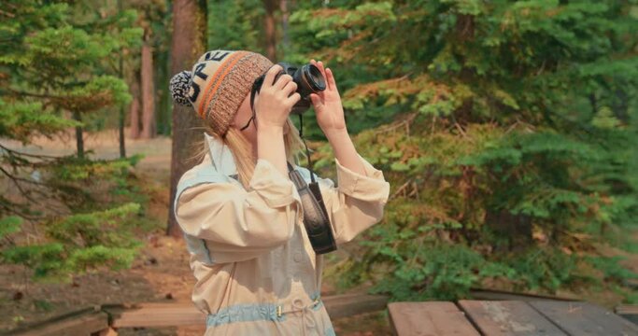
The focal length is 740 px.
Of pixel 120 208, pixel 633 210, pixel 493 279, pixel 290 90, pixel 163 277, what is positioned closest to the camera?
pixel 290 90

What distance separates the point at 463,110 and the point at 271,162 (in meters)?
5.73

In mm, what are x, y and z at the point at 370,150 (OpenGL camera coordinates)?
(490, 165, -7098)

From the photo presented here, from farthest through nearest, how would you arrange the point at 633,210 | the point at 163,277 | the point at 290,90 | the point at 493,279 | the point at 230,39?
the point at 230,39
the point at 163,277
the point at 493,279
the point at 633,210
the point at 290,90

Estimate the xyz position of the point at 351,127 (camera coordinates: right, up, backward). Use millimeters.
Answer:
(506, 629, -11508)

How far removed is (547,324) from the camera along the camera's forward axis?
393 cm

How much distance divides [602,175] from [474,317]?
16.8 feet

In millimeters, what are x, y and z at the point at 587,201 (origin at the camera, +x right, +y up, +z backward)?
(2428, -300, -6738)

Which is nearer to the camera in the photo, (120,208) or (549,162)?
(120,208)

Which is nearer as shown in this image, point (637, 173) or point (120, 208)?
point (120, 208)

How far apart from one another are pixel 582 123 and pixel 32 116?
18.2 ft

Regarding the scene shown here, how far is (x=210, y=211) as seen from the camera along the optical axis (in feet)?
7.09

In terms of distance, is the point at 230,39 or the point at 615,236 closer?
the point at 615,236

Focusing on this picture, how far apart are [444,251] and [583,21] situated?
8.07 ft

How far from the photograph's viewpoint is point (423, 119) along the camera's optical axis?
7.66 meters

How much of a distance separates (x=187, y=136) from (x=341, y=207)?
9.01m

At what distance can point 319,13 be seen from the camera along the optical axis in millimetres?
7305

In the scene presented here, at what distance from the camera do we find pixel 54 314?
810 cm

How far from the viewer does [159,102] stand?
3778cm

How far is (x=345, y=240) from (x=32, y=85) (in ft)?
14.9

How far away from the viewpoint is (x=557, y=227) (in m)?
7.51

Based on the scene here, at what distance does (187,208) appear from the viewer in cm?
223

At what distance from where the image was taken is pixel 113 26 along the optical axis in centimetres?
661
